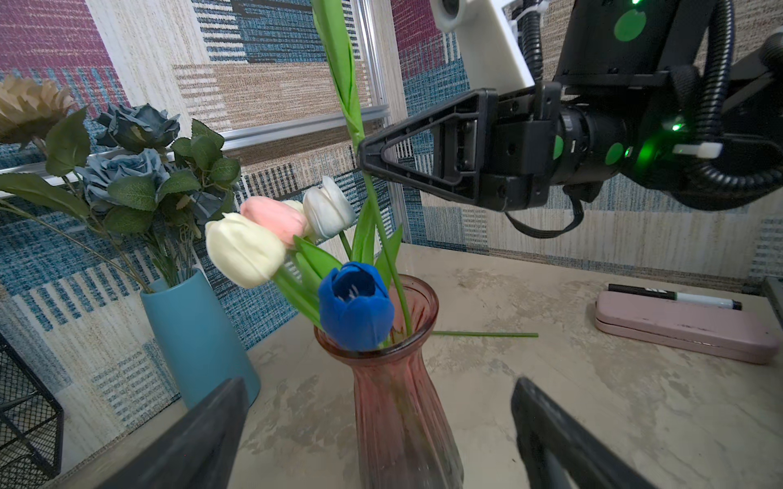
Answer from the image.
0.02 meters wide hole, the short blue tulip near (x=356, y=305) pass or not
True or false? false
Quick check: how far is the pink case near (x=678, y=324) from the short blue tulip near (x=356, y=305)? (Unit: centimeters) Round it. 49 centimeters
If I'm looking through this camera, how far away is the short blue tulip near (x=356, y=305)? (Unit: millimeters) 106 millimeters
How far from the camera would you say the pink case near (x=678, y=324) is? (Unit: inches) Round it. 14 inches
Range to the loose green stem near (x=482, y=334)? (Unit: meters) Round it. 0.46 meters
